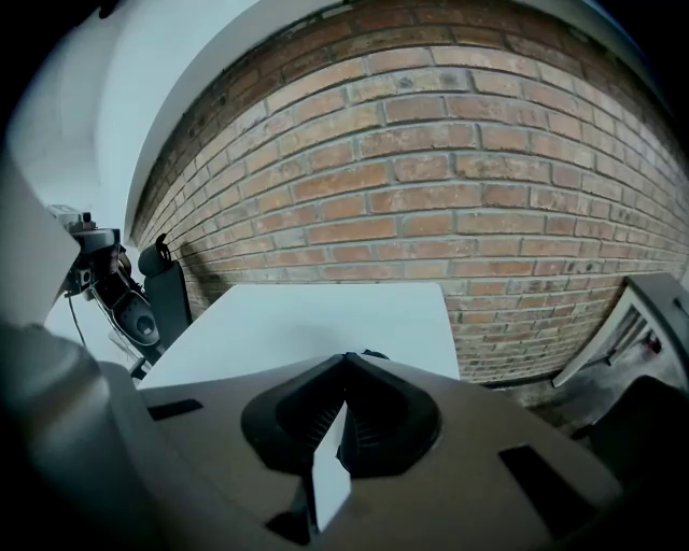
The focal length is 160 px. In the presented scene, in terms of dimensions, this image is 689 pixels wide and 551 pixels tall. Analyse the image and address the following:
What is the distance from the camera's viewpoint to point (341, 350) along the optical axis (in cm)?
30.2

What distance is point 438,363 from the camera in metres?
0.23

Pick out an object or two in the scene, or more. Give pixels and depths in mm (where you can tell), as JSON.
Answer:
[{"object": "chair", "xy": [163, 285]}, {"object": "case", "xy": [371, 354]}, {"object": "brick wall", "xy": [452, 182], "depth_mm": 267}]

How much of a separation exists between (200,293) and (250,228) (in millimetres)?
854

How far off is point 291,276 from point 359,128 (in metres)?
0.45

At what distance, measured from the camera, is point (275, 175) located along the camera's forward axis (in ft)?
1.18

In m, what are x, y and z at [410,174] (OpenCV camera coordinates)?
(0.131, -0.203, 0.285)

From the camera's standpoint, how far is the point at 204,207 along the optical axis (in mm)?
482

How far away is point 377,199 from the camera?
33.3cm

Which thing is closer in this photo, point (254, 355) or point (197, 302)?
point (254, 355)

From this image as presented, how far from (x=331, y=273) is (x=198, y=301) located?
1244mm

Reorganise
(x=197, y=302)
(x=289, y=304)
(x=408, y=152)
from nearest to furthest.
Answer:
(x=408, y=152)
(x=289, y=304)
(x=197, y=302)

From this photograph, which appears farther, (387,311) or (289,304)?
(289,304)

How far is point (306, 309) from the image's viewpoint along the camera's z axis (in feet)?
1.41

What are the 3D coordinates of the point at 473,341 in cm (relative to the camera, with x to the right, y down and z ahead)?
(45.8, 23.8, 47.3)

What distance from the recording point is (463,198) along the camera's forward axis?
0.906 feet

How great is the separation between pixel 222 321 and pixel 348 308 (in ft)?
1.40

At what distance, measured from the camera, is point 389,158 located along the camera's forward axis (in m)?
0.28
